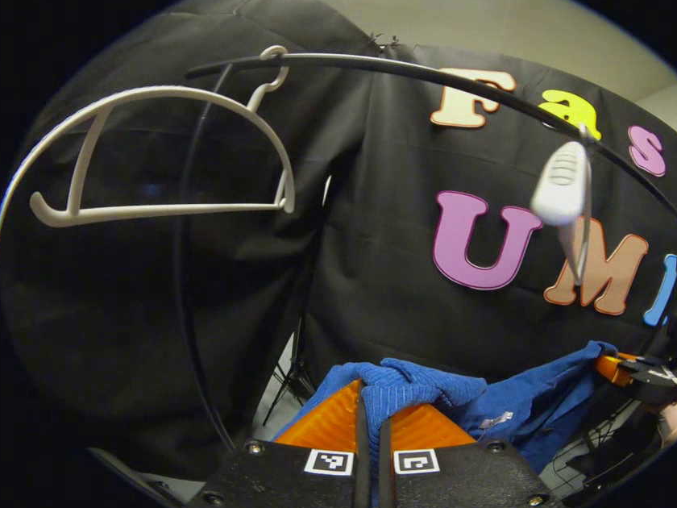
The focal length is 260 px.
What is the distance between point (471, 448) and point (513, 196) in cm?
72.6

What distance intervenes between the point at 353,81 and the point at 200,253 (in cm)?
82.2

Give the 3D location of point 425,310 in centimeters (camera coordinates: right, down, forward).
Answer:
(26.0, 19.3, 73.0)

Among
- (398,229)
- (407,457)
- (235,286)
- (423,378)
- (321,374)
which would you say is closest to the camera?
(407,457)

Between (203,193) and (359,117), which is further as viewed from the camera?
(359,117)

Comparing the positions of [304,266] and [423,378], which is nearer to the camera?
[423,378]

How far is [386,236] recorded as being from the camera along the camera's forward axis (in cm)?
78.5

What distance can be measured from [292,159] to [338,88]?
357 mm

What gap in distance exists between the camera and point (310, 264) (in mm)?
853

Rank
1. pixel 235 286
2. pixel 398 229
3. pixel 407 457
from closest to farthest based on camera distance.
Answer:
pixel 407 457 → pixel 235 286 → pixel 398 229

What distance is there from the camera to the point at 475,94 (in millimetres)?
161

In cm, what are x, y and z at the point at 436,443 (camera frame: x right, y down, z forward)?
(3.4, 8.3, 6.7)

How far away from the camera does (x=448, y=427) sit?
78 mm

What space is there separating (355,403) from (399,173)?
0.771 m

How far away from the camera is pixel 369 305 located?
822 mm

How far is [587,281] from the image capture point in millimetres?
450

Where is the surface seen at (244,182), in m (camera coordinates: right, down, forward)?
(-0.220, -0.185, 0.548)

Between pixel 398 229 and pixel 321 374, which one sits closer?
pixel 398 229

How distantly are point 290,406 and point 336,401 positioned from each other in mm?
1218

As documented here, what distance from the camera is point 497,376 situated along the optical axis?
2.007 feet

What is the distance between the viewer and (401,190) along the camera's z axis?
75.6cm

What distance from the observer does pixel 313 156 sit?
28.04 inches

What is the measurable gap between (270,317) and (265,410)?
0.689 meters
